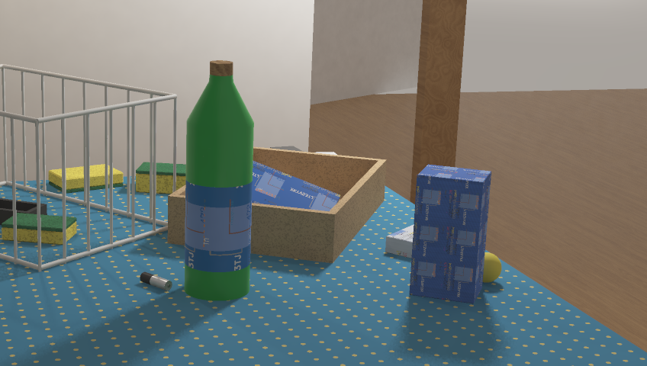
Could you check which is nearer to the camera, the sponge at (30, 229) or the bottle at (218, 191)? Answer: The bottle, I think.
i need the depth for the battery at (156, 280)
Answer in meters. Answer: It's roughly 1.54 metres from the lens.
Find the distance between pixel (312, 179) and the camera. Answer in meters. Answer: Close to 2.05 metres.
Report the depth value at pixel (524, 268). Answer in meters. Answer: 3.79 metres or so.
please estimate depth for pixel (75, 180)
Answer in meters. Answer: 2.00 metres or so.
